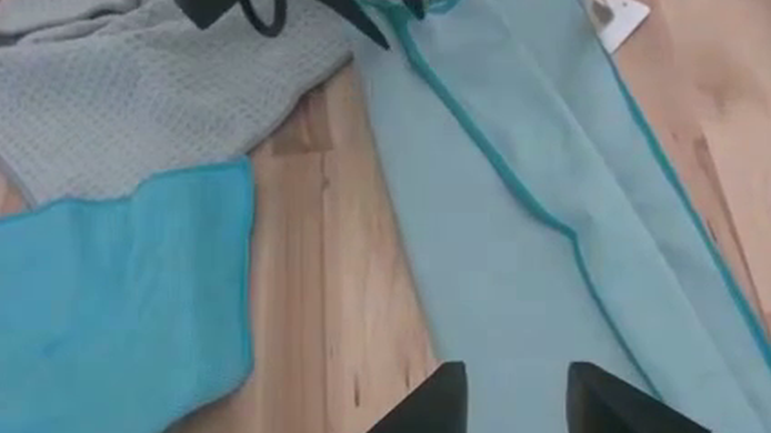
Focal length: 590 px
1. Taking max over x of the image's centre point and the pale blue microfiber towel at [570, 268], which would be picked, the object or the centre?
the object
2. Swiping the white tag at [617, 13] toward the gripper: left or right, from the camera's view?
left
